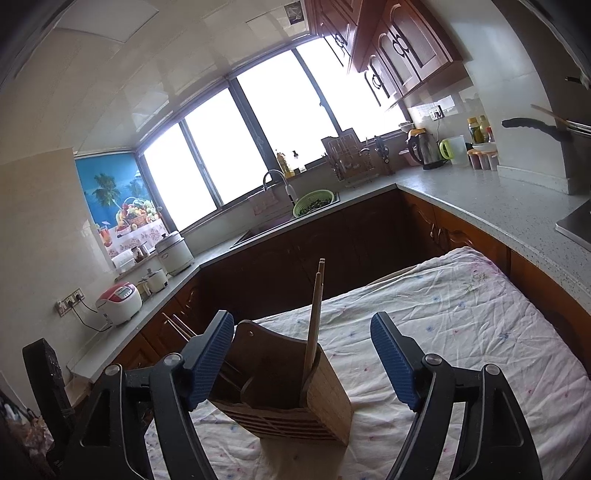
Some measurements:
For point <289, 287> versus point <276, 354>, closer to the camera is point <276, 354>.
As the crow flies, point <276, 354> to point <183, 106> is 2.5 m.
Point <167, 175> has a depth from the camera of 2.1 m.
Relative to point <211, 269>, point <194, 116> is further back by 0.3 m.
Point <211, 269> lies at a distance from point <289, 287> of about 0.6 m.
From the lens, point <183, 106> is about 1.7 m away.
